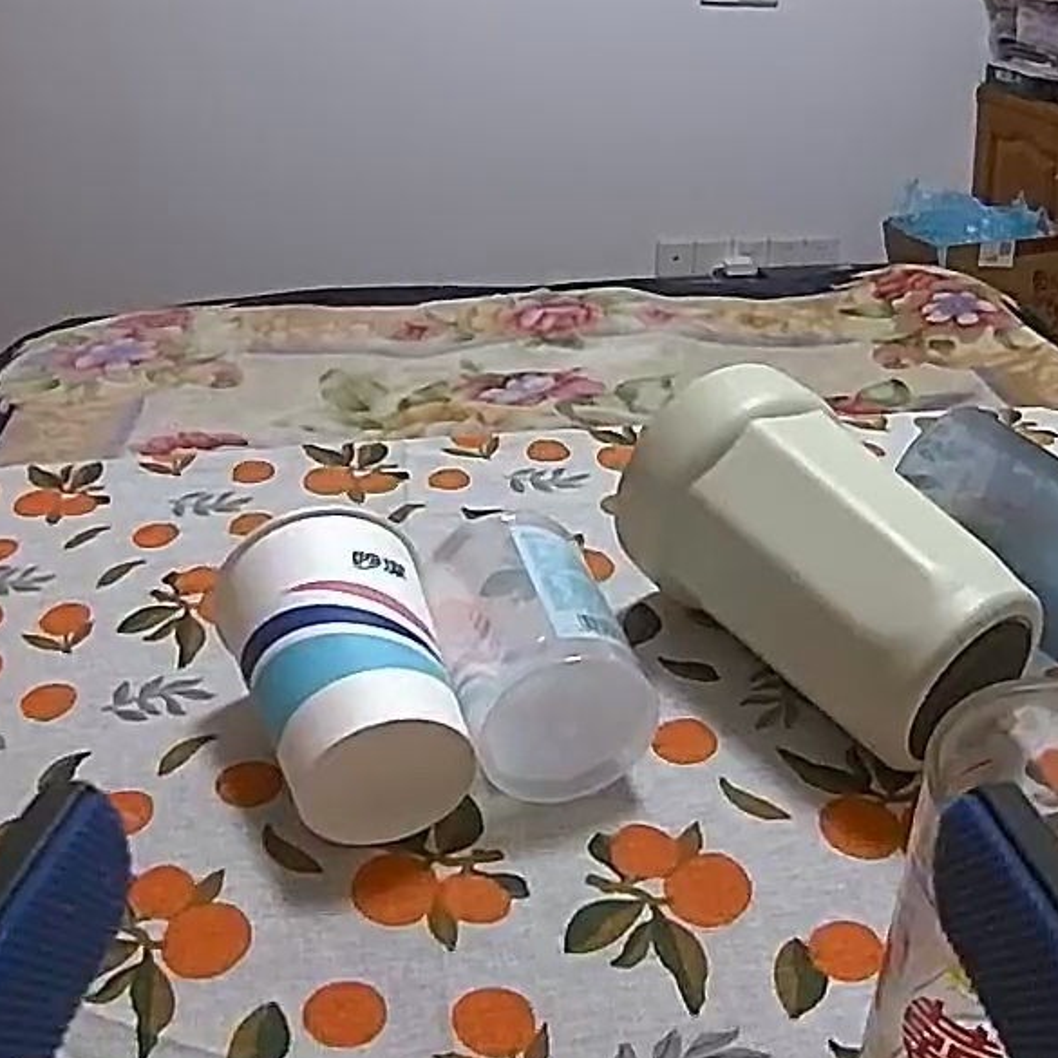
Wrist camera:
**Question:** If a line-scan sensor read this frame column by column starting from the right edge, which would it capture first, the cream tumbler or the striped paper cup @ (335, 675)?
A: the cream tumbler
B: the striped paper cup
**Answer:** A

**Question:** Suppose the frame gets spun around a half turn. Would the striped paper cup @ (335, 675) then be to the left or right of the cream tumbler?
A: right
B: left
**Answer:** A

